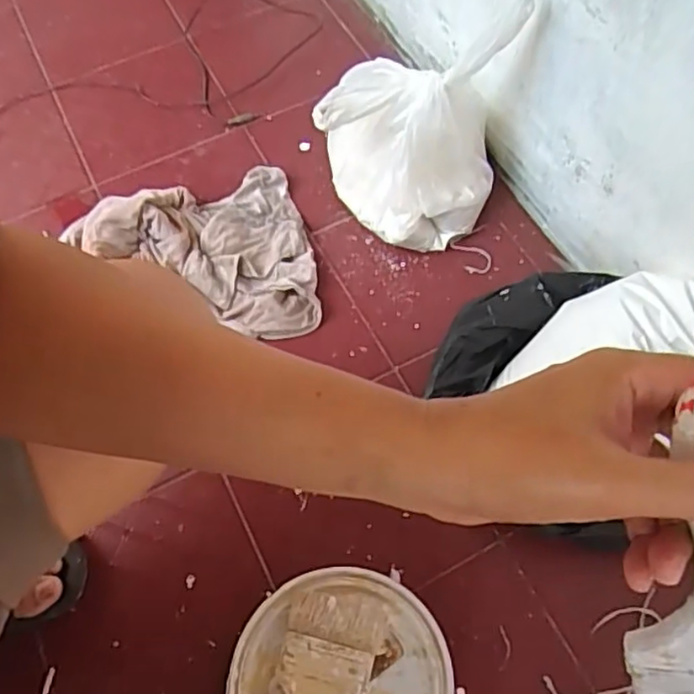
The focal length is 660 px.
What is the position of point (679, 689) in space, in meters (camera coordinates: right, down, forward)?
(0.150, 0.155, 0.290)

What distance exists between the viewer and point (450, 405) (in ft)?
0.87

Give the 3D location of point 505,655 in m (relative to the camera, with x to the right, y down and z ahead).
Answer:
(0.136, 0.264, 0.555)

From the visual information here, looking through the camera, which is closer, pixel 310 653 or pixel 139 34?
pixel 310 653

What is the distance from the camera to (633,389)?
25.7cm

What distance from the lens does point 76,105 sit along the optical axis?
0.96m

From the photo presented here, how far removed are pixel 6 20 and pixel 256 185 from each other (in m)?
0.57

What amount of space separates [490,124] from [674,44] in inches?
11.55

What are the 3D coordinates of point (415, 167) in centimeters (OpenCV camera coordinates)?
(7.5, -19.2, 71.6)

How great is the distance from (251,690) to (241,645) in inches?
1.44

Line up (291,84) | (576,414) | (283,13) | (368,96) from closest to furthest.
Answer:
(576,414), (368,96), (291,84), (283,13)

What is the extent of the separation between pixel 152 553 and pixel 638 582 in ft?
1.55

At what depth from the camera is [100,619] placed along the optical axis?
23.53 inches

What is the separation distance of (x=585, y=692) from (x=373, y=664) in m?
0.18

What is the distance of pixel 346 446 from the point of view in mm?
265

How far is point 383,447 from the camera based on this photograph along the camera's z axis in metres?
0.26

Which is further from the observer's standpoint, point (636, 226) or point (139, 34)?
point (139, 34)

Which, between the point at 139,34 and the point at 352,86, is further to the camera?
the point at 139,34

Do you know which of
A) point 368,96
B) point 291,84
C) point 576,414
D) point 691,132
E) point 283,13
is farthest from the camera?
point 283,13

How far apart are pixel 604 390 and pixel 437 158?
51.9 centimetres

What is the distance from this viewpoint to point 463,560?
595 millimetres

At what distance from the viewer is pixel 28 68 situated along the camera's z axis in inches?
38.81

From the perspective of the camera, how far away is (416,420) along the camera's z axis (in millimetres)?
264
